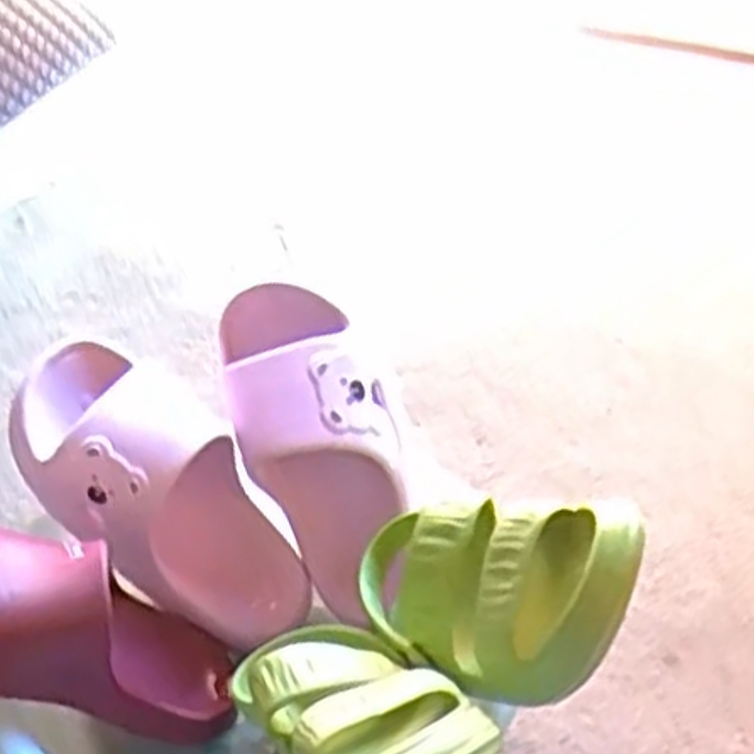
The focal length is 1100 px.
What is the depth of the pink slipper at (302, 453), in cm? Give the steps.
Opposite edges: (239, 293), (364, 623)
Actual size across the line of sight ≈ 23.7 cm
Size in the image = √((364 − 239)² + (623 − 293)²) = 353 px
Depth = focal length × actual size ÷ size in the image = 1100 × 23.7 ÷ 353 = 73.9 cm
